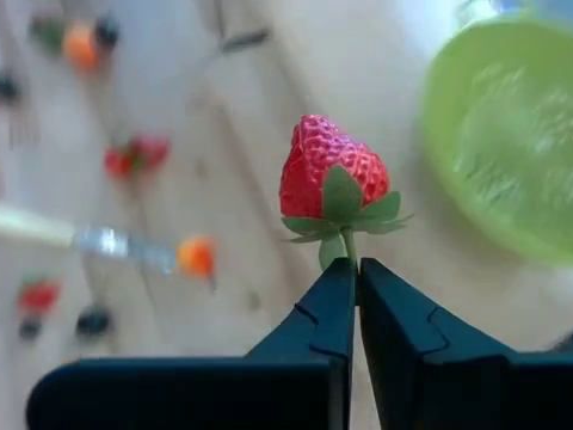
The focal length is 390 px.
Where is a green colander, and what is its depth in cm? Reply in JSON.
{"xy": [555, 137], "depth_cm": 25.8}
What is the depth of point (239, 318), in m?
0.35
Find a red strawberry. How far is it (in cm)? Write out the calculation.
Pixel: (39, 293)
Endpoints: (38, 281), (38, 312)
Size in the image = 312 - 281 = 31 px
Actual size ≈ 2.6 cm
Distance = focal length × actual size / size in the image = 390 × 2.6 / 31 = 32.7 cm
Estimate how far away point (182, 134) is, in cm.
40.5
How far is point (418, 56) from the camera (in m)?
0.30
